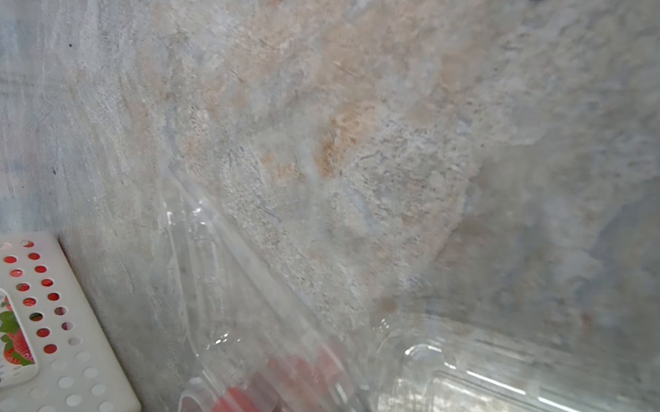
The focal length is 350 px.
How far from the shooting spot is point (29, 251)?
1.114ft

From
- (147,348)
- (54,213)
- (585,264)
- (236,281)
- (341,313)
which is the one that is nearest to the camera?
(585,264)

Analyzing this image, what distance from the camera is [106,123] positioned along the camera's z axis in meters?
0.264

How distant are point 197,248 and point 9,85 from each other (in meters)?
0.328

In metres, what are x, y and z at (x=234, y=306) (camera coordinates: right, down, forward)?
(-0.051, 0.052, 0.194)

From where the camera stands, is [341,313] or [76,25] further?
[76,25]

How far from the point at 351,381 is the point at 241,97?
12.9cm

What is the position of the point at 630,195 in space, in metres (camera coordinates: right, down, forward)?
(0.076, -0.003, 0.080)

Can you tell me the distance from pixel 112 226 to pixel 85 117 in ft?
0.250

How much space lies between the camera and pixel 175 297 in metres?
0.234

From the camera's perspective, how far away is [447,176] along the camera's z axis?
110 mm

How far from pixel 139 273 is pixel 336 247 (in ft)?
0.607

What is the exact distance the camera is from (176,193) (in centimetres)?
21.7

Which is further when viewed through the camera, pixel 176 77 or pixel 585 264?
pixel 176 77

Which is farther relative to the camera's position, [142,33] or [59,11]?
[59,11]

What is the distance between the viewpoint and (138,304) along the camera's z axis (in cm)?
27.0

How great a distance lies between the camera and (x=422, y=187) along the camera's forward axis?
0.116m

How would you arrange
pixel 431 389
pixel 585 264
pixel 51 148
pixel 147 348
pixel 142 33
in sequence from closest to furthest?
pixel 585 264 → pixel 431 389 → pixel 142 33 → pixel 147 348 → pixel 51 148

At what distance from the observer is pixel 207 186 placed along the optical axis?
19.7 cm

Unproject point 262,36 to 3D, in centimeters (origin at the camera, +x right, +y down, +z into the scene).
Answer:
(-2.7, -6.5, 15.8)

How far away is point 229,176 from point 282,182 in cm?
3.7

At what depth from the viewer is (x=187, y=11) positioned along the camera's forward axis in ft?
0.624

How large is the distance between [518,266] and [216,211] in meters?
0.151
